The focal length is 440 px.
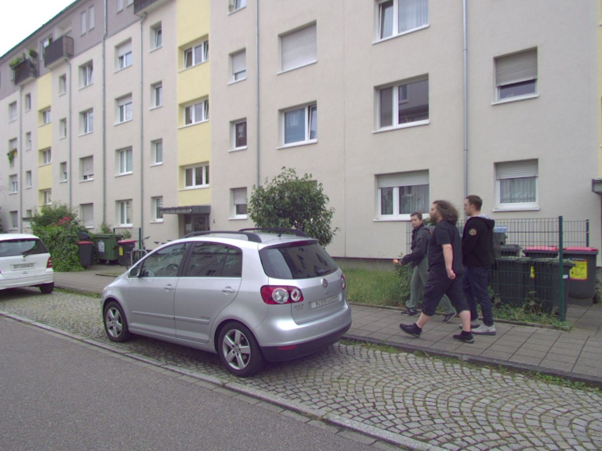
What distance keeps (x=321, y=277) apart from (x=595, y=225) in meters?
8.47

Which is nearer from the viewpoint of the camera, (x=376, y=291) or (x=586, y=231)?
(x=376, y=291)

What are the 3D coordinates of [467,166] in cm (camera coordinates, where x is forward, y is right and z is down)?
(1210, 446, -155)

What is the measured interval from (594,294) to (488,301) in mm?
3652

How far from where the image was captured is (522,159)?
37.5ft

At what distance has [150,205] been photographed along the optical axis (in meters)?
21.3

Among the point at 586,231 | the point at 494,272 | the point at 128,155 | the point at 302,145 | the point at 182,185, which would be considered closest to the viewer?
the point at 494,272

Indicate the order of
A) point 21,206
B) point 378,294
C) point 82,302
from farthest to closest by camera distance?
point 21,206
point 82,302
point 378,294

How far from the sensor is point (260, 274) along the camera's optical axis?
4735 millimetres

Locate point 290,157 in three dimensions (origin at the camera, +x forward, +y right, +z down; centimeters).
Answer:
(1589, -41, -241)

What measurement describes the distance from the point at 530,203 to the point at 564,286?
534 centimetres

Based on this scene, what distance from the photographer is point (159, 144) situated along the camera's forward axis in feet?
70.3

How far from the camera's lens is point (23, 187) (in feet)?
102

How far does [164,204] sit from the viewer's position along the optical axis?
20.5 metres

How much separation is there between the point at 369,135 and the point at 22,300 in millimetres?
10714

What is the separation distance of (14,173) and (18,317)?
29525 millimetres

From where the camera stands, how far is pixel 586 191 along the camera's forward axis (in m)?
10.6

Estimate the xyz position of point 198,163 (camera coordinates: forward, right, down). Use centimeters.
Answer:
(1903, -454, -265)

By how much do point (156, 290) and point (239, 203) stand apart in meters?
12.3

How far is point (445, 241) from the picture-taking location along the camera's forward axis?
5725 millimetres

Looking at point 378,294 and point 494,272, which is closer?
point 494,272

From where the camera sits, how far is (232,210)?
17947mm
